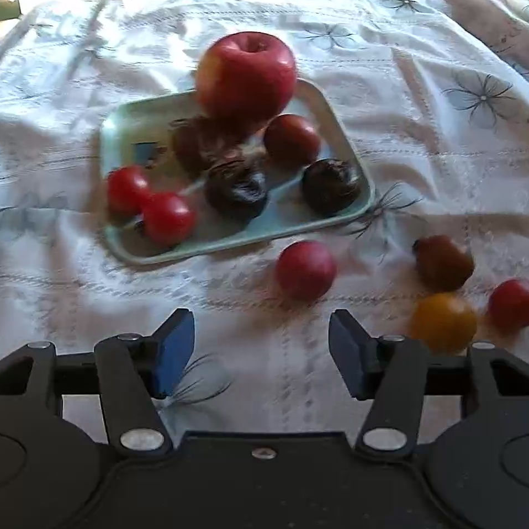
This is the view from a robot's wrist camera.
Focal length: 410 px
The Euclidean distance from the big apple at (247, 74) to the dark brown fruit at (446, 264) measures 6.9 inches.
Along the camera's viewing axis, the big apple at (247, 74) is 10.3 inches out.
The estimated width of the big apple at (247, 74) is 2.7 inches.
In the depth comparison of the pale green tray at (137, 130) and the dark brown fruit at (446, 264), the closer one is the dark brown fruit.
